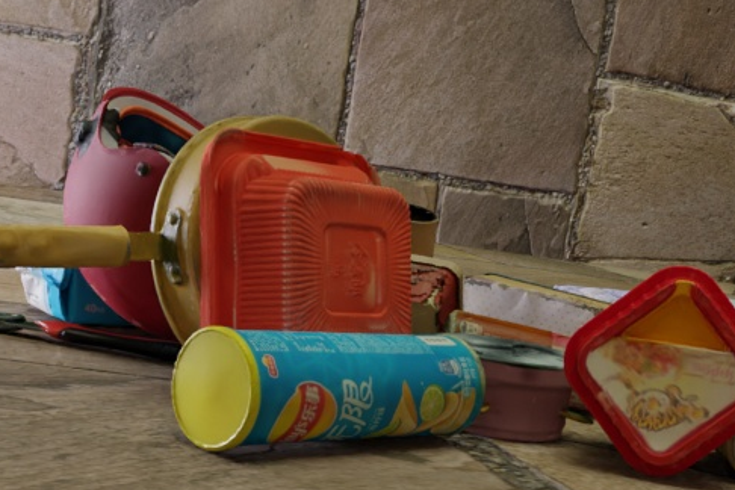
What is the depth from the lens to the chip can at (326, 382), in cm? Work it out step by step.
Edges: (170, 388), (485, 388)
Physical size across the view ≈ 19.5 cm
Size in the image = 485 - 170 = 315 px
Focal length ≈ 1390 px
Depth = focal length × physical size / size in the image = 1390 × 19.5 / 315 = 86.0 cm
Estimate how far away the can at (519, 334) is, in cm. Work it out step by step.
Edges: (447, 323), (584, 408)
Physical size across the view ≈ 13.1 cm
Size in the image = √((584 - 447)² + (408 - 323)²) = 161 px
Depth = focal length × physical size / size in the image = 1390 × 13.1 / 161 = 113.1 cm
